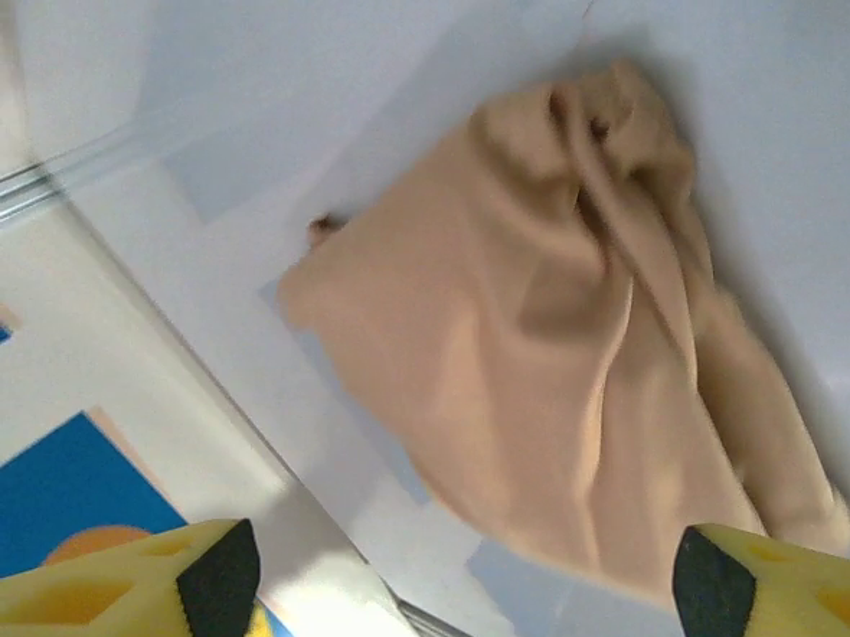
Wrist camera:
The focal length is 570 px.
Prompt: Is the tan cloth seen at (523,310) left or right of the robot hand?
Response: Right

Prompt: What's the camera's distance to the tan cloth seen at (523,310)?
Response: Roughly 0.168 metres

